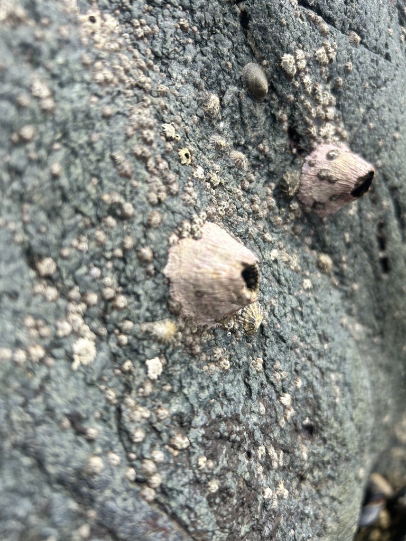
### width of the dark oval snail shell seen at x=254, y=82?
Approximately 0.007 metres

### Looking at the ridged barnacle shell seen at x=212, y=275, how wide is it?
Approximately 0.025 metres

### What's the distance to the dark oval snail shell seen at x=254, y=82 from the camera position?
Approximately 0.192 metres

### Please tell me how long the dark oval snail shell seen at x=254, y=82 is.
Approximately 0.012 metres

